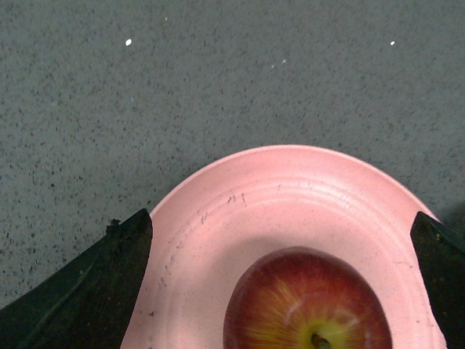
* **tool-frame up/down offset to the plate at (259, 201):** 6.6 cm down
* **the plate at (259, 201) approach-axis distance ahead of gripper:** 9.9 cm
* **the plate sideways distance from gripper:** 0.4 cm left
